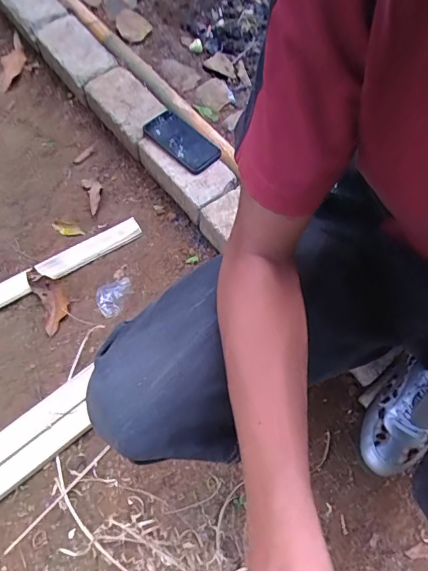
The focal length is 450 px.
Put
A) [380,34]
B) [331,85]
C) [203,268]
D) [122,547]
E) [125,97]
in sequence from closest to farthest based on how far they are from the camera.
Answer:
[380,34]
[331,85]
[203,268]
[122,547]
[125,97]

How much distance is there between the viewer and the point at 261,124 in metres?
0.30

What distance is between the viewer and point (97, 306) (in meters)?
0.83

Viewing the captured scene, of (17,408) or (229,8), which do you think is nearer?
(17,408)

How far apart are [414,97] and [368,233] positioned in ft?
0.85

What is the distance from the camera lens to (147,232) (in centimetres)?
89.6

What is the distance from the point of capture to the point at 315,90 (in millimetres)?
255

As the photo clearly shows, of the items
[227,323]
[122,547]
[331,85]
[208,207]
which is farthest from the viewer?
[208,207]

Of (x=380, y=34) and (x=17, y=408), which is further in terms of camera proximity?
(x=17, y=408)

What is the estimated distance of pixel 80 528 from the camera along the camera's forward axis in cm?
65.6

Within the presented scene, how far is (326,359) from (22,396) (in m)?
0.54

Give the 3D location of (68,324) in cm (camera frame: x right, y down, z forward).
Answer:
(-26.7, 7.1, 81.7)

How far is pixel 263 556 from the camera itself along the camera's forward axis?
249 millimetres

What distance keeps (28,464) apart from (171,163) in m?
0.60

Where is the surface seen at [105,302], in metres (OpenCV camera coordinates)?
(-0.201, 0.032, 0.830)

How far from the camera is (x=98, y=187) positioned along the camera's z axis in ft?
3.07

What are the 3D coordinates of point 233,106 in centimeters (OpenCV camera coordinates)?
(4.3, -40.0, 100.1)

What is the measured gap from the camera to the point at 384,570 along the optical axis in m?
0.64

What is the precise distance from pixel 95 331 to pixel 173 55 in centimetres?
76.1

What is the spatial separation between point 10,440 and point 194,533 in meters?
0.32

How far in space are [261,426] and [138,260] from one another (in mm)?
628

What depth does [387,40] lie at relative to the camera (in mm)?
222

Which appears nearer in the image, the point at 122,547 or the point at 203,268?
the point at 203,268
